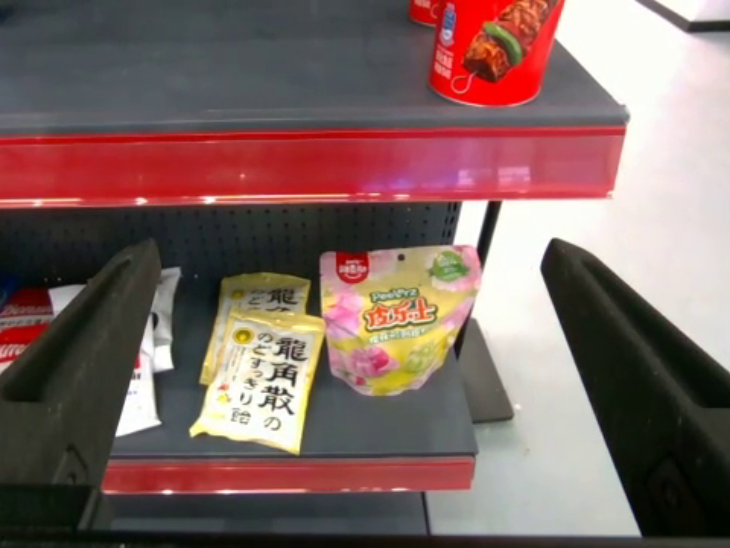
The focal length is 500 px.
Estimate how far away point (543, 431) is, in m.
1.130
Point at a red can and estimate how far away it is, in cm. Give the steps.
Pixel: (496, 32)
Edge pixels: (434, 53), (549, 53)
Span in pixels = 549 - 434 = 115 px
True span ≈ 6.1 cm
Depth = focal length * true span / span in pixels = 500 * 6.1 / 115 = 26.5 cm
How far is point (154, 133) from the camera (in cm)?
27.0
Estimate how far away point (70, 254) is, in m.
0.746
